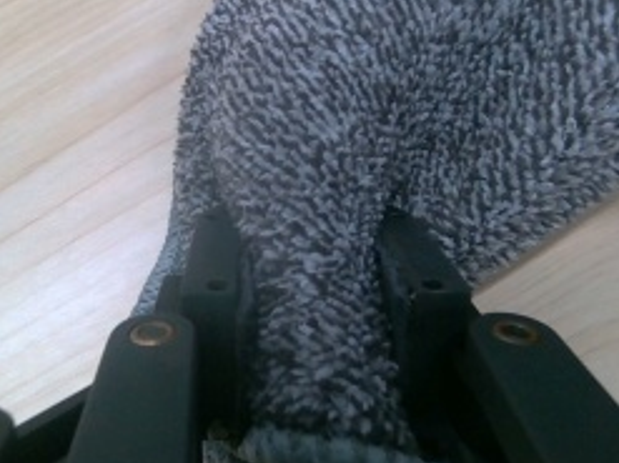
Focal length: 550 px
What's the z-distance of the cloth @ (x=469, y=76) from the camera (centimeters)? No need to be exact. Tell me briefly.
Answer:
The z-distance from the camera to the cloth @ (x=469, y=76) is 10 centimeters.
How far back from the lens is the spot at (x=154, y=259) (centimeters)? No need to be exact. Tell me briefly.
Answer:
The camera sees the spot at (x=154, y=259) at a depth of 13 centimeters.
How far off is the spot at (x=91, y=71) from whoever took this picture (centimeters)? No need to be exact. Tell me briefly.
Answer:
The z-distance from the camera to the spot at (x=91, y=71) is 13 centimeters.
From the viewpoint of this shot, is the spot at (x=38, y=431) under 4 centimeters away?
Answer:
no
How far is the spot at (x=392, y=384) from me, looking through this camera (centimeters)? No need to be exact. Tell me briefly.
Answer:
The distance between the lens and the spot at (x=392, y=384) is 8 centimeters.
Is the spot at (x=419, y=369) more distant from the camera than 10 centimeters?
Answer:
no
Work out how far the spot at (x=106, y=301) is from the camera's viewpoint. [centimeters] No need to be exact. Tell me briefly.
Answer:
The depth of the spot at (x=106, y=301) is 12 centimeters.
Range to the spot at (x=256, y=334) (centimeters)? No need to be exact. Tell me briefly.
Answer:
The depth of the spot at (x=256, y=334) is 8 centimeters.
